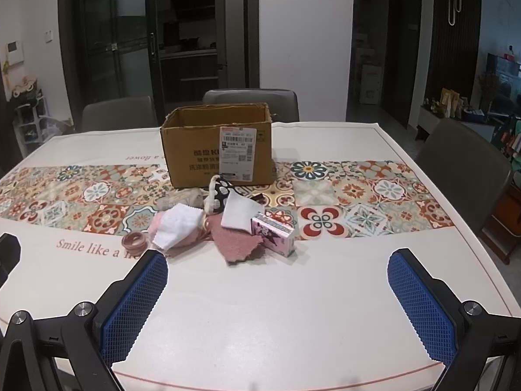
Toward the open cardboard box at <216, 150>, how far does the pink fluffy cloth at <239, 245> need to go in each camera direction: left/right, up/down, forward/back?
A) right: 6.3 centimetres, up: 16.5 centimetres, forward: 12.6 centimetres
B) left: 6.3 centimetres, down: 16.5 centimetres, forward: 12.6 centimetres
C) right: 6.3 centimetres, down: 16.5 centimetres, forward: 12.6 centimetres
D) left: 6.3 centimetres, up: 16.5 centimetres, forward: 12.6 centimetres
D) left: 6.3 centimetres, up: 16.5 centimetres, forward: 12.6 centimetres

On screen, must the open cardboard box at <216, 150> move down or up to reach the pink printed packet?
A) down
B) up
A) down

